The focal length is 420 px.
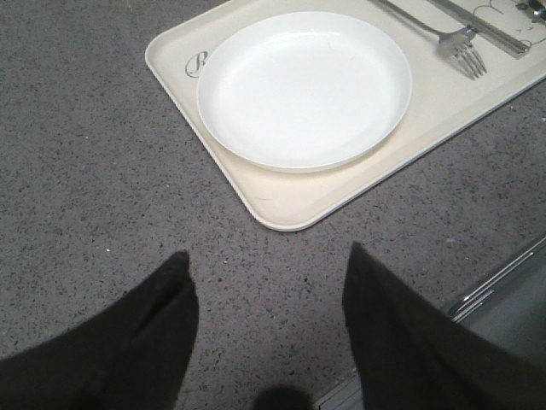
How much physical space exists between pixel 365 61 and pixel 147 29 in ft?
0.79

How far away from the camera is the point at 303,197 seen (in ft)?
1.05

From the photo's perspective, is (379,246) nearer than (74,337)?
No

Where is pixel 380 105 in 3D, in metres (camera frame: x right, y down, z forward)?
(0.090, -0.068, 0.356)

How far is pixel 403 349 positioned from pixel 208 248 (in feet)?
0.78

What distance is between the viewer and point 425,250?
0.949ft

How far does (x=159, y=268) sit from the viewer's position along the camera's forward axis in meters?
0.10

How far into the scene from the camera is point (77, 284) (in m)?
0.31

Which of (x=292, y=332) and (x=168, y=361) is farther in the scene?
(x=292, y=332)

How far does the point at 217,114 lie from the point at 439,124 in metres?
0.19

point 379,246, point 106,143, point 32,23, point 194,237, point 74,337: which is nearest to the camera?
point 74,337

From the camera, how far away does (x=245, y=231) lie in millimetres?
312

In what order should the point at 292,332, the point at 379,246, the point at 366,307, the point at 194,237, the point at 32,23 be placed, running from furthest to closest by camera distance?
1. the point at 32,23
2. the point at 194,237
3. the point at 379,246
4. the point at 292,332
5. the point at 366,307

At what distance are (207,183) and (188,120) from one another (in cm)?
6.1

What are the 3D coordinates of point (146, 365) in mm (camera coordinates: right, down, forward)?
(-24, 34, 80)

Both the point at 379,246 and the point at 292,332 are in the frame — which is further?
the point at 379,246

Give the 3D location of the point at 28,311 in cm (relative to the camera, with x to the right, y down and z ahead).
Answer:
(-17.4, 8.9, 29.9)

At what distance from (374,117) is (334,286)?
14.9cm

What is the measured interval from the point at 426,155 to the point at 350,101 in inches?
3.15

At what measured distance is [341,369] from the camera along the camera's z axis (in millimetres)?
255

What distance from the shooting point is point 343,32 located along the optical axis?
0.40 m

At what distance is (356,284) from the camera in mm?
113

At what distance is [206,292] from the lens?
0.29m
